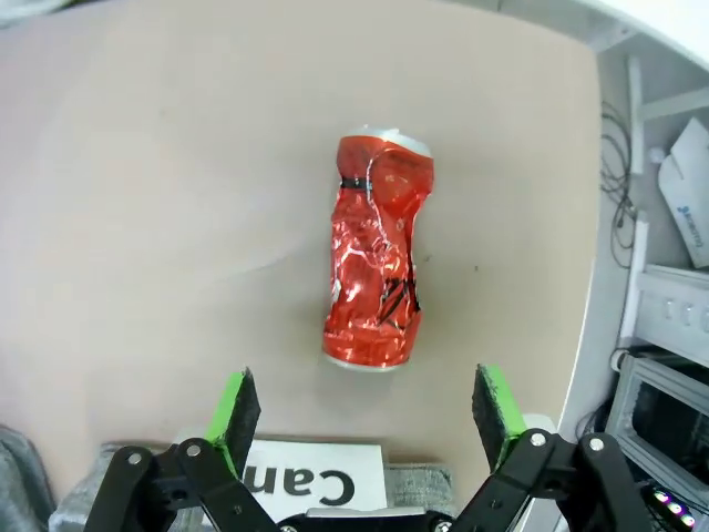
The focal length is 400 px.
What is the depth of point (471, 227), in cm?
24.7
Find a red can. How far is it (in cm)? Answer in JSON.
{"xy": [378, 264], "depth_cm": 20.4}
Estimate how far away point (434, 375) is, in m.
0.260
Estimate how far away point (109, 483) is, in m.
0.075
